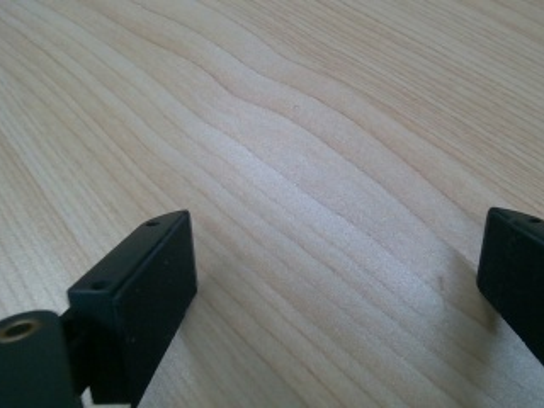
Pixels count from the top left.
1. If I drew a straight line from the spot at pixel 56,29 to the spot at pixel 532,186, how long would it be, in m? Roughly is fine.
approximately 0.19 meters
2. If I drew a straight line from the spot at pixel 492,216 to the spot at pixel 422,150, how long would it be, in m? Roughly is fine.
approximately 0.05 meters
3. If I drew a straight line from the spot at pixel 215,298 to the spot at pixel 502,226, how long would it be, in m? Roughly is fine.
approximately 0.07 meters
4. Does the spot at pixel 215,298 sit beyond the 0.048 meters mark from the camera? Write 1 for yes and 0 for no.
1
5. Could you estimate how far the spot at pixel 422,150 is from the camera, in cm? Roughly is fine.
approximately 12 centimeters
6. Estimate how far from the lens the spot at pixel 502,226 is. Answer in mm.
approximately 76 millimeters
